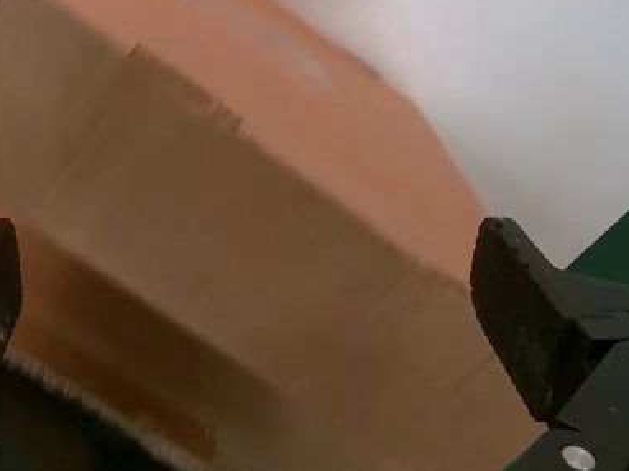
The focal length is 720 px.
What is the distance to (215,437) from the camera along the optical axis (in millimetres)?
278

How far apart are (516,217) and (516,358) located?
0.352 metres

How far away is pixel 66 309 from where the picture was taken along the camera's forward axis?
26.8cm

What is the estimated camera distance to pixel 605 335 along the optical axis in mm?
123

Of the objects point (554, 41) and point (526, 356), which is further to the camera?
point (554, 41)

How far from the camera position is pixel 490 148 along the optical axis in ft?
1.509

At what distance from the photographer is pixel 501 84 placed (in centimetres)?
44.1

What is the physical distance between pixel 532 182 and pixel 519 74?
0.238 feet

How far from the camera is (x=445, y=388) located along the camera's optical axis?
0.205 meters

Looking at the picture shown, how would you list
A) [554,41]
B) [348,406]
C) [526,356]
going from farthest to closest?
[554,41], [348,406], [526,356]

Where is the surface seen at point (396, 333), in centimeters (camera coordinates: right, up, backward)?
(2.1, -2.6, -19.6)

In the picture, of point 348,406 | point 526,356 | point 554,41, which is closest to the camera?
point 526,356

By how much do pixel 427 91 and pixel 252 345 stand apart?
280 mm

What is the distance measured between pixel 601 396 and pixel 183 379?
0.208m

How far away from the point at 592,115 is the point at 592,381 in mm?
383

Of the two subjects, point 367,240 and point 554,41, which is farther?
point 554,41

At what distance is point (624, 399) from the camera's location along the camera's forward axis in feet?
0.345

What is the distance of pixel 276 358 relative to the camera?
19.7 centimetres

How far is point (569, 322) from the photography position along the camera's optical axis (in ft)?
0.421

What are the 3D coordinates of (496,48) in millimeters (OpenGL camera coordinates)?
(103, 108, -430)

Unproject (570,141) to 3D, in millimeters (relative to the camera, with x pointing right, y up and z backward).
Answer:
(153, 58, -466)

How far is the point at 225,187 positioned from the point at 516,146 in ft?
1.062
